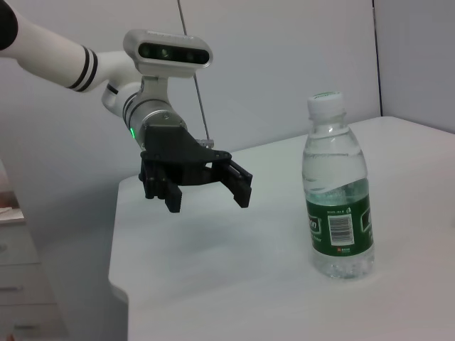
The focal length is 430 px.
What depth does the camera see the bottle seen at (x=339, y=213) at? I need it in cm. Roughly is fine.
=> 40 centimeters
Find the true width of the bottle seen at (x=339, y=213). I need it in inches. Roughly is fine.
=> 2 inches
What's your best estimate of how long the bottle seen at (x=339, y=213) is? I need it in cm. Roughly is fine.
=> 18 centimeters
